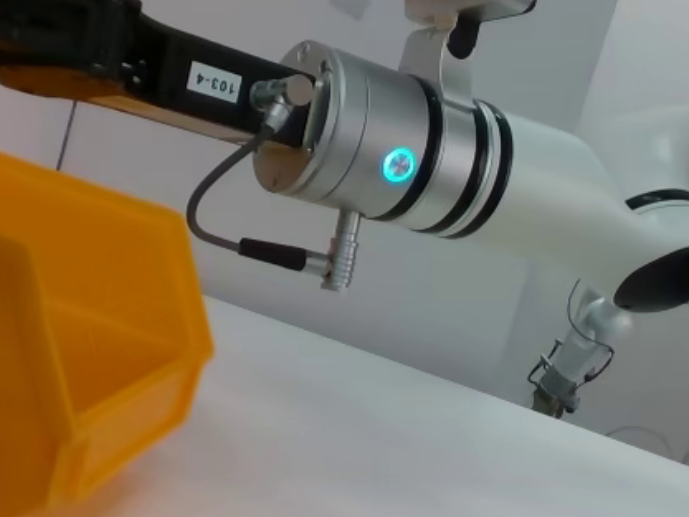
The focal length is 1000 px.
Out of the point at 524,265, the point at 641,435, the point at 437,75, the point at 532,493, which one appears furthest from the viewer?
the point at 641,435

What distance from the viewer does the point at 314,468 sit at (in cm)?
54.9

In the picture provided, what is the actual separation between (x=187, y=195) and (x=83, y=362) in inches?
14.48

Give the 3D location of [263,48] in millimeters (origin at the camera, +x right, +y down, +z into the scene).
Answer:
(-65, -168, 806)

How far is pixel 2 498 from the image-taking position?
0.381 metres

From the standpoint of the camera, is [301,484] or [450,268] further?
[450,268]

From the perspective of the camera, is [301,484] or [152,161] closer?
[301,484]

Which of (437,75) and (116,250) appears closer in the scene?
(437,75)

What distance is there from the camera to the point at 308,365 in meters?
0.714

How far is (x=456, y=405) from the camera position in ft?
2.366

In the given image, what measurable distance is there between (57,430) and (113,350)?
0.398ft

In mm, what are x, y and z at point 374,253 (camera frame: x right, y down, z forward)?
(24, -4, 817)

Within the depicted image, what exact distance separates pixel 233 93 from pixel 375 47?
1.419 ft

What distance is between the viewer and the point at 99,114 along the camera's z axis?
0.842 meters

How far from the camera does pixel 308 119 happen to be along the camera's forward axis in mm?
382

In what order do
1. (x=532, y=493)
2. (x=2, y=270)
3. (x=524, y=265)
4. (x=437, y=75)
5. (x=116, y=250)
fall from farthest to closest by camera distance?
(x=524, y=265) > (x=532, y=493) > (x=116, y=250) > (x=437, y=75) > (x=2, y=270)

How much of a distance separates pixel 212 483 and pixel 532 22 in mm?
447

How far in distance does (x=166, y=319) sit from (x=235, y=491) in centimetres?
9.1

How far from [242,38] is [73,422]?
0.502 m

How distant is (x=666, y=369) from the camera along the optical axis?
2.315 m

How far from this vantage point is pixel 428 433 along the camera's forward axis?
65.2 centimetres

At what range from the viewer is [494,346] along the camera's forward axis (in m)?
0.818

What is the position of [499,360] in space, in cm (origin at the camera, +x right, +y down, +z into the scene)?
(12.7, 8.4, 82.1)
